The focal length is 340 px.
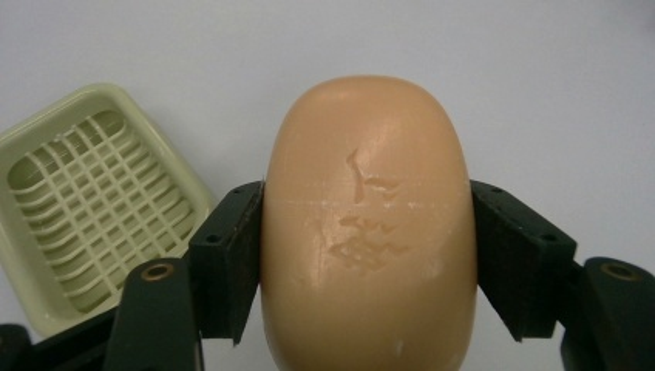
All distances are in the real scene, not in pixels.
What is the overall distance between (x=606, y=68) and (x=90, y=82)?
34.5cm

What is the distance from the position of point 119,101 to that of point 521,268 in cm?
20.1

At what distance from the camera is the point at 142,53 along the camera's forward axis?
239mm

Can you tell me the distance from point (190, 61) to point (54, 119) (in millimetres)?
90

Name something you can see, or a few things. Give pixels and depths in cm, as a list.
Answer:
- pale green soap dish (84, 203): 17.4 cm

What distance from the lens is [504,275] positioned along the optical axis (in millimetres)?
76

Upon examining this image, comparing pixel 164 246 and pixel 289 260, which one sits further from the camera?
pixel 164 246

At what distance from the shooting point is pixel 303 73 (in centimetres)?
22.5

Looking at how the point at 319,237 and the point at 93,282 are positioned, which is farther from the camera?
the point at 93,282

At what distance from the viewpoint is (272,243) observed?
0.269 feet

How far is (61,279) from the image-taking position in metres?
0.154

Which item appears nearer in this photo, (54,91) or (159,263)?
(159,263)

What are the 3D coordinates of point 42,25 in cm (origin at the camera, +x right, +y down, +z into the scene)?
(-21.8, -12.2, 25.4)

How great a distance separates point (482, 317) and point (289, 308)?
0.394 ft

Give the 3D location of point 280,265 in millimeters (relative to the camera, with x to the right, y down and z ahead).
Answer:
(-11, 19, 79)

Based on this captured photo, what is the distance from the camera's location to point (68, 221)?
0.169 metres

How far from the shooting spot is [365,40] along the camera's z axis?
23.5 cm

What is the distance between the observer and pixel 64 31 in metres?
0.251
